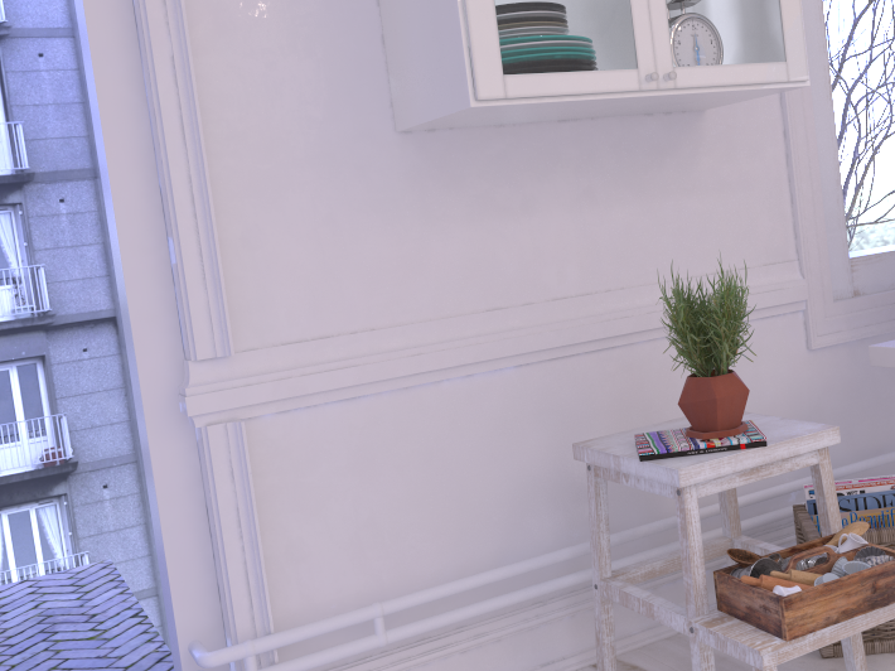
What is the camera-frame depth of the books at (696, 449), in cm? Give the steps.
Opposite edges: (636, 449), (763, 437)
Physical size parallel to the image plane ≈ 25.4 cm
Size in pixels = √((763 − 636)² + (449 − 437)²) = 128 px
Focal length ≈ 1120 px
Depth = focal length × physical size / size in pixels = 1120 × 25.4 / 128 = 222.2 cm
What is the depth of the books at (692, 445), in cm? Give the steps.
Opposite edges: (636, 446), (762, 433)
Physical size parallel to the image plane ≈ 25.3 cm
Size in pixels = √((762 − 636)² + (446 − 433)²) = 127 px
Depth = focal length × physical size / size in pixels = 1120 × 25.3 / 127 = 223.1 cm
